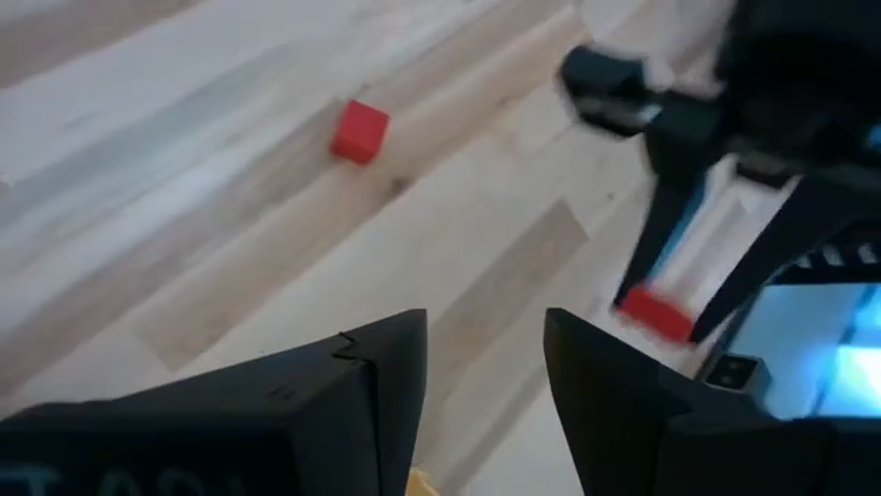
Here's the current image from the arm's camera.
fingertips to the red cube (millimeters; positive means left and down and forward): +68, -30, +210
